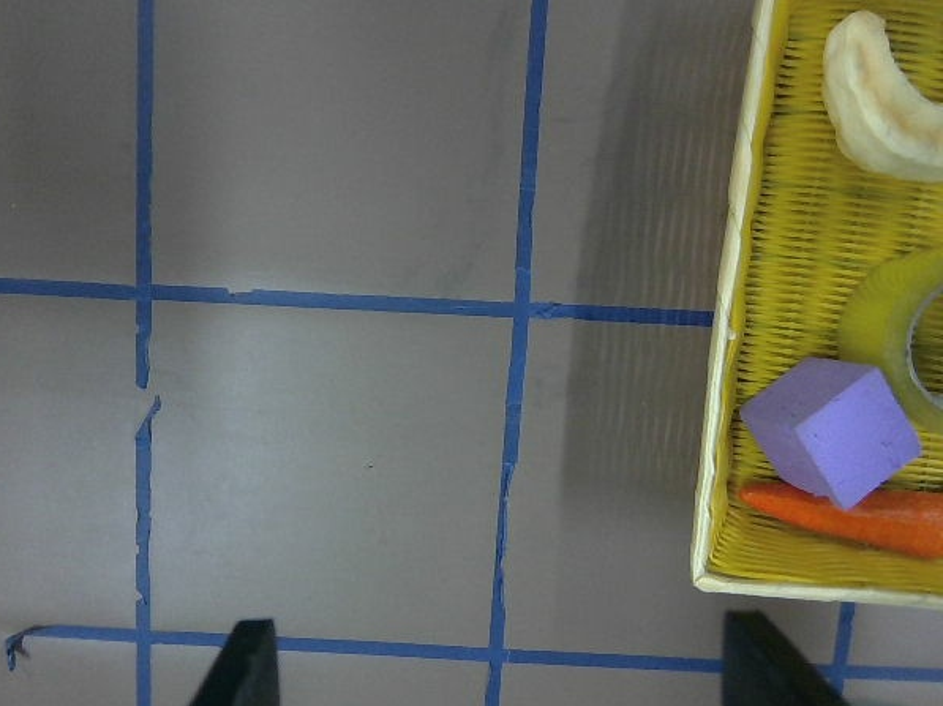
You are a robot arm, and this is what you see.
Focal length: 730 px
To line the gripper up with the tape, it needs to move 243 mm right.
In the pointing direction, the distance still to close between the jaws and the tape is 276 mm.
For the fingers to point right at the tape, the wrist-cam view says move up.
